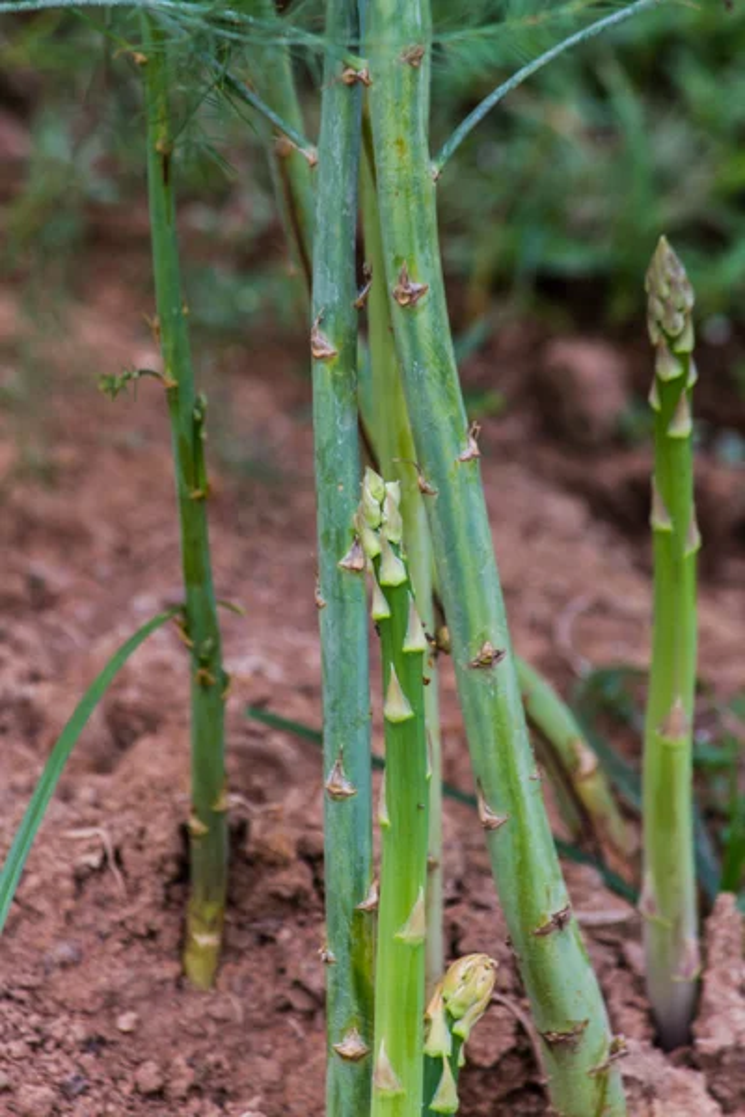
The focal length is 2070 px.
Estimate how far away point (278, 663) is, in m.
0.753
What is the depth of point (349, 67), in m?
0.507
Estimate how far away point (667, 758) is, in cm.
59.9
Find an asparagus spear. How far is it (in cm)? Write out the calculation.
Location: (194, 537)
Endpoints: (149, 23), (209, 983)
Apparent size = √((209 − 149)² + (983 − 23)²) = 962 px
Physical size ≈ 27.0 cm
Distance from the camera = focal length × physical size ÷ apparent size = 2070 × 27.0 ÷ 962 = 58.1 cm
